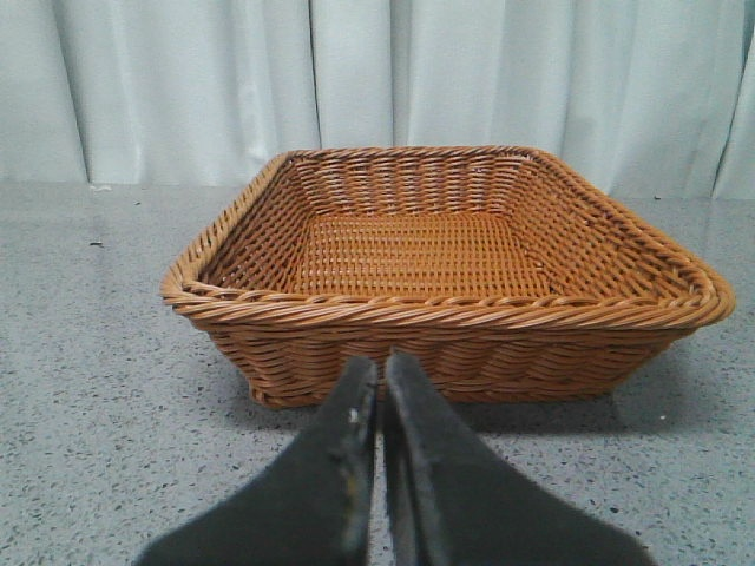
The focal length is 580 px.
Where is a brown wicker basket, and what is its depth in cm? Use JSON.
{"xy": [480, 260], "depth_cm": 42.1}
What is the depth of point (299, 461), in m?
0.072
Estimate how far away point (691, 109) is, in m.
0.595
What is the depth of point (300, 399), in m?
0.271
